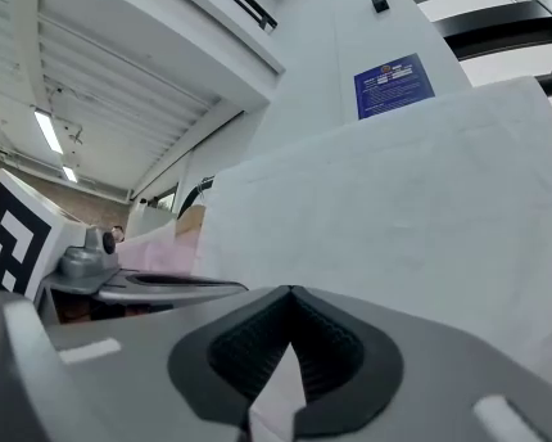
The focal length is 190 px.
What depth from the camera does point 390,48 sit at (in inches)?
22.26

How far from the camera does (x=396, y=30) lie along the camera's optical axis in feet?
1.794

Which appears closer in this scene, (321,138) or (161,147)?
(321,138)

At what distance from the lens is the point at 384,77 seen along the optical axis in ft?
1.911

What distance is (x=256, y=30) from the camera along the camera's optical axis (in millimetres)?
920

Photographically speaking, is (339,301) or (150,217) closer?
(339,301)

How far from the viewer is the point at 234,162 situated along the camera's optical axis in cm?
130.0

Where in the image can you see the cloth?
(405, 213)

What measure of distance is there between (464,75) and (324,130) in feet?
1.961

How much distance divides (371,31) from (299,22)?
95.6 centimetres

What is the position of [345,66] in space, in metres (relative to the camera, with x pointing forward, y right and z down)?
(0.735, 0.333, -0.760)

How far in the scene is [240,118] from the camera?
4.596ft

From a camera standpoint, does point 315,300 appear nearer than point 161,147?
Yes

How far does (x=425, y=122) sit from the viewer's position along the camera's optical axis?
140mm

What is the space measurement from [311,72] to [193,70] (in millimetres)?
723

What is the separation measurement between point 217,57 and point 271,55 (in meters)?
0.398

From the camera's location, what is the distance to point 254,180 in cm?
30.9

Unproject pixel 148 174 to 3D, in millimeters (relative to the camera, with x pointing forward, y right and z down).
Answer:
(3480, -2556, -856)
